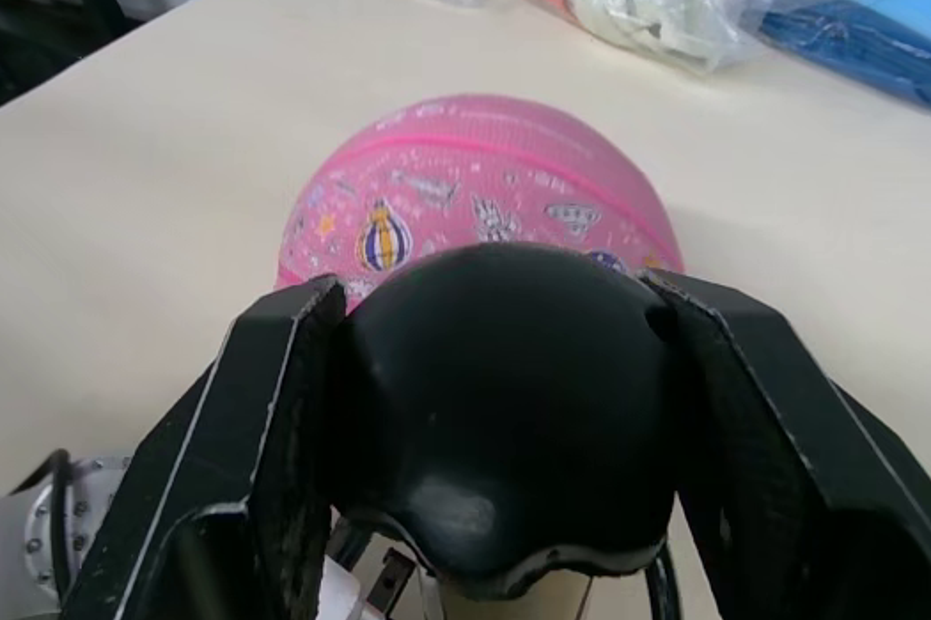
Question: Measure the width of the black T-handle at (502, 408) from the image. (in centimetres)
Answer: 3.9 centimetres

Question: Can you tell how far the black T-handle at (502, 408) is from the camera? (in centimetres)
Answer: 7.1 centimetres

